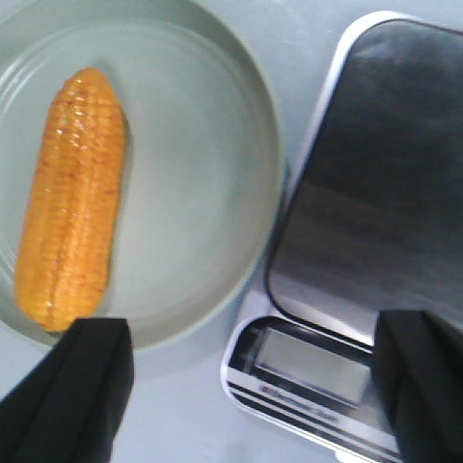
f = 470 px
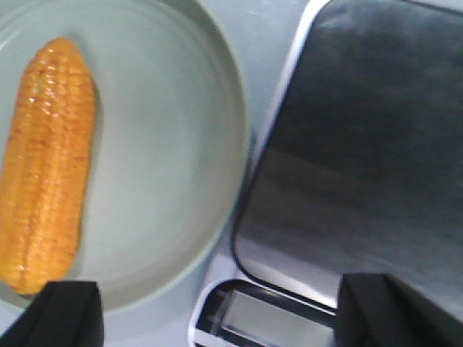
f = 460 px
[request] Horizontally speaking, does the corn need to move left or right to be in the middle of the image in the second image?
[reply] right
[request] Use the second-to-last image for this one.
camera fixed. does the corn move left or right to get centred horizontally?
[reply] right
